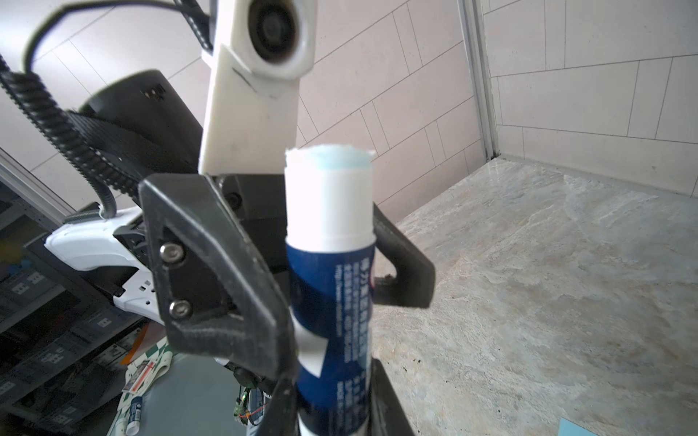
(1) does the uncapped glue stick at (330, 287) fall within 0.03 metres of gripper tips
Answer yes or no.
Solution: no
